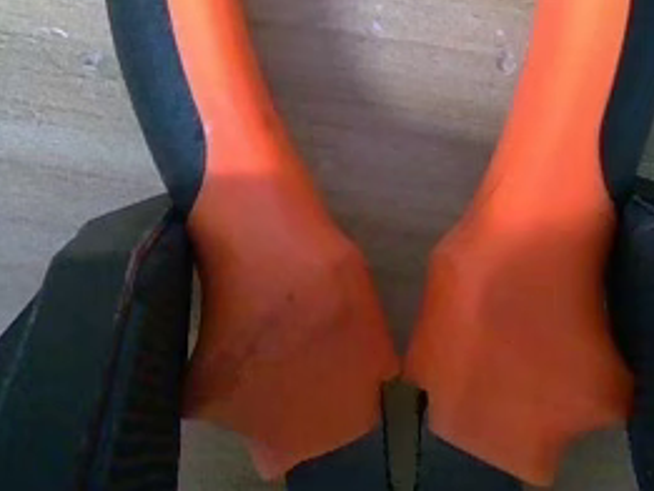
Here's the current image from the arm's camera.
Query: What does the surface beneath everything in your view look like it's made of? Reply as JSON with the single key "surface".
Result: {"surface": "wood"}
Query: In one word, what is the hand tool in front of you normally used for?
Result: Gripping
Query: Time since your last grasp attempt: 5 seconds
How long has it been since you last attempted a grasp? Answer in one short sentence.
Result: It has been 5 seconds since my last grasp attempt.
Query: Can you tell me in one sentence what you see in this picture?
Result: I see a close-up of a plier-like tool with orange and black handles lying on a wooden surface, with dark gripper fingers at the left and right edges.
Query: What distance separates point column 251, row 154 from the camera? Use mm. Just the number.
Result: 88
